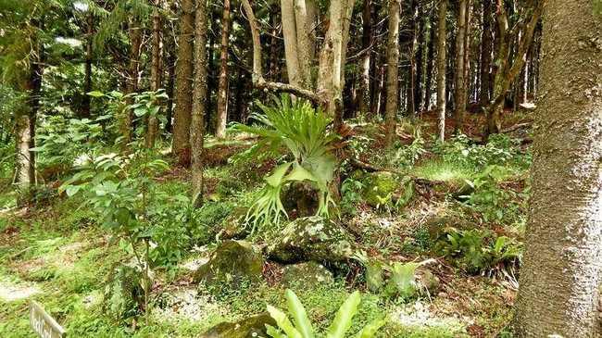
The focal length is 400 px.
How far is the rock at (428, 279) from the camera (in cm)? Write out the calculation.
Endpoints: (429, 269), (430, 294)
Physical span: about 22.7 cm
Apparent span = sqrt((430 - 429)^2 + (294 - 269)^2) = 25 px
Depth = focal length * physical span / apparent span = 400 * 22.7 / 25 = 363.2 cm
